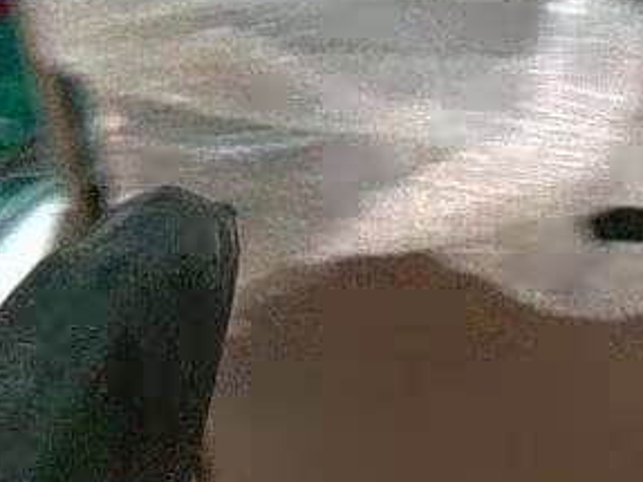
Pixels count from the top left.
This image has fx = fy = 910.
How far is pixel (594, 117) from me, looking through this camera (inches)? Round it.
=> 13 inches
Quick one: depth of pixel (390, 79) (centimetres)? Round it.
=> 34 centimetres
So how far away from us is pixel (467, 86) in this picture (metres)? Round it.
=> 0.34 metres
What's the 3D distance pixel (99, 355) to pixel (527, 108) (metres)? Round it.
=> 0.28 metres
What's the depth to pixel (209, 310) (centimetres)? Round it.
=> 10 centimetres
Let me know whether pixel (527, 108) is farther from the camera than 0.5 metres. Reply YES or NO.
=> NO
